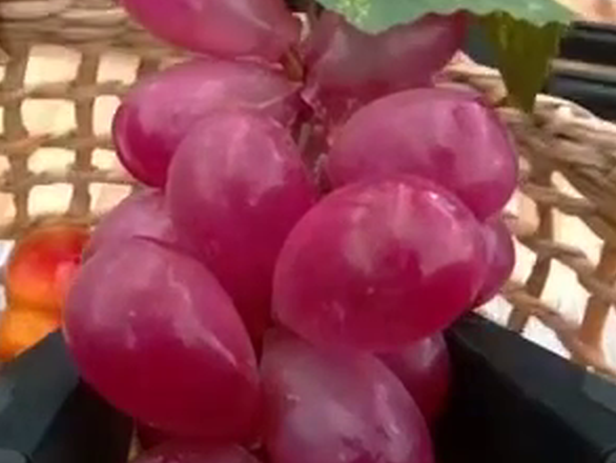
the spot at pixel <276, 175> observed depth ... 77 millimeters.
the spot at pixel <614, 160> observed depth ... 172 millimeters.
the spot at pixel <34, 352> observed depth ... 77 millimeters.
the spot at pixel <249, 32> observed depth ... 92 millimeters.
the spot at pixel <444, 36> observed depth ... 89 millimeters.
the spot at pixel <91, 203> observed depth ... 260 millimeters.
